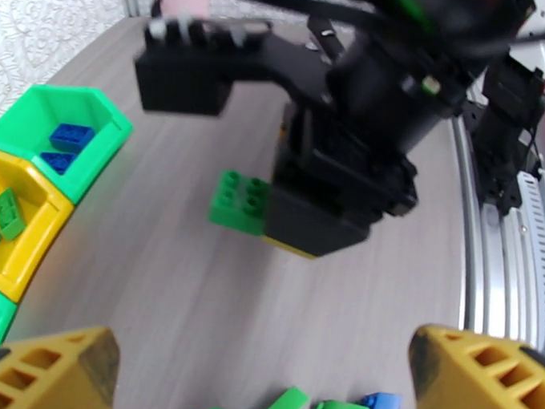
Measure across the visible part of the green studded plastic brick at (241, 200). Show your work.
Real span ≈ 3.4 cm
Edges: (233, 228), (249, 178)
Span in the image = √((249 - 233)² + (228 - 178)²) = 52 px
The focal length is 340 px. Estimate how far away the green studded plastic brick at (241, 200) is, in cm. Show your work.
Depth = focal length · real span / span in the image = 340 · 3.4 / 52 = 22.2 cm
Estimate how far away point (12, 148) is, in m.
0.288
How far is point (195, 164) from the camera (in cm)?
36.7
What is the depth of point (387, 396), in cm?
18.5
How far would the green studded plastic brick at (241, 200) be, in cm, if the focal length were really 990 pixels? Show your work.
Depth = focal length · real span / span in the image = 990 · 3.4 / 52 = 64.7 cm
